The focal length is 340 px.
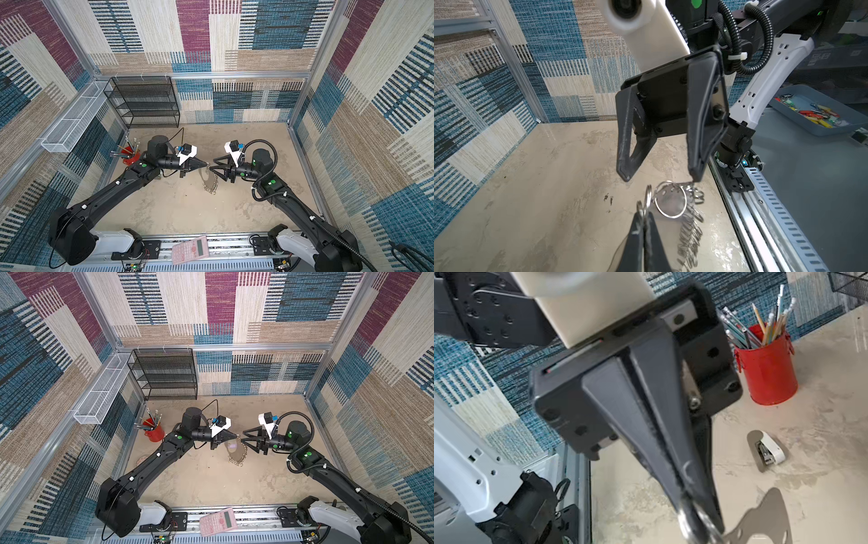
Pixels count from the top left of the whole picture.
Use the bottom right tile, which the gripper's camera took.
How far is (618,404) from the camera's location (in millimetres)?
149

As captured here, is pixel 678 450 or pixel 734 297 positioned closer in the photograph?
pixel 678 450

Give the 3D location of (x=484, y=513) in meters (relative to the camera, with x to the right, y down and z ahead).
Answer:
(-0.199, 0.116, 0.451)

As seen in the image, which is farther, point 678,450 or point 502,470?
point 502,470

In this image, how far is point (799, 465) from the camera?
481 mm

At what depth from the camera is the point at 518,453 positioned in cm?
83.3

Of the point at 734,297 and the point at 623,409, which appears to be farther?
the point at 734,297

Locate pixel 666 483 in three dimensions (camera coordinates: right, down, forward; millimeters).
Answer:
(7, 26, 131)

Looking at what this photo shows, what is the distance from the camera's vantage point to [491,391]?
0.755 meters

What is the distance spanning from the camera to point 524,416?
0.793 meters

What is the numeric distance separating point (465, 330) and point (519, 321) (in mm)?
59

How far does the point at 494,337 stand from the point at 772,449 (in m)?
0.392

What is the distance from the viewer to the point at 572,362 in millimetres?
172

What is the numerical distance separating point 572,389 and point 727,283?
2.115 ft

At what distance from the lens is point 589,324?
0.559ft

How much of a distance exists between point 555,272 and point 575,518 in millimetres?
537

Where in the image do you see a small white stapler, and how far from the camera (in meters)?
[767, 449], 0.504 meters

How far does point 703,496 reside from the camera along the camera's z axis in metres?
0.125
